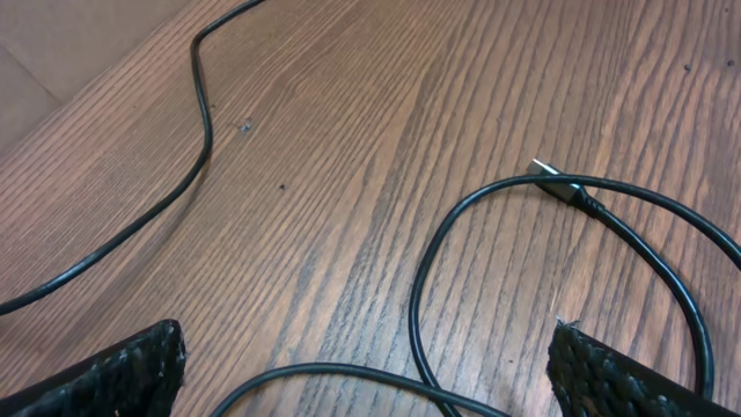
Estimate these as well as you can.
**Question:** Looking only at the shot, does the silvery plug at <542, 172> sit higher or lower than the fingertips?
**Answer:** higher

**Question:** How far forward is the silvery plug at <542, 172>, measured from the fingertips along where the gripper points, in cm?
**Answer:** 12.0 cm

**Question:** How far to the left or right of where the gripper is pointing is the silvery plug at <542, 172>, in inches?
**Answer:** right 3.6 in

